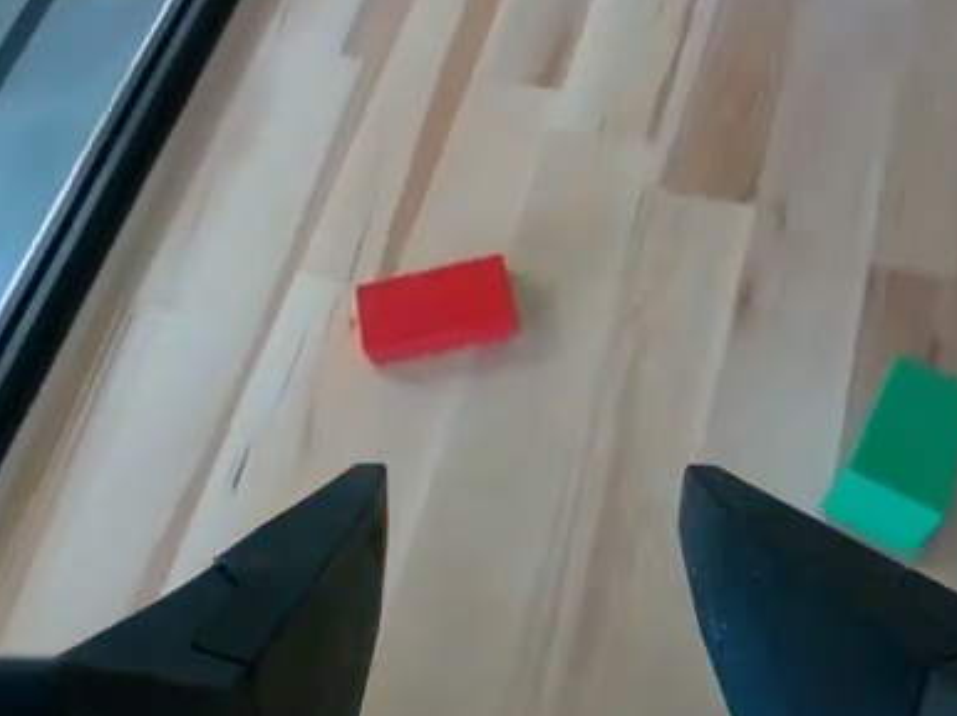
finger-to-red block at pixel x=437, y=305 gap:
20.7 cm
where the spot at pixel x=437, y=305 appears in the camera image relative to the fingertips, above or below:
above
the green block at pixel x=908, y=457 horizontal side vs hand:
right
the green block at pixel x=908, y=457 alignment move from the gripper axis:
12.6 cm to the right / 5.7 cm down
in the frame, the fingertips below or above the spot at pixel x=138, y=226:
below
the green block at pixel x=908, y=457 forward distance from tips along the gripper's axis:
13.1 cm
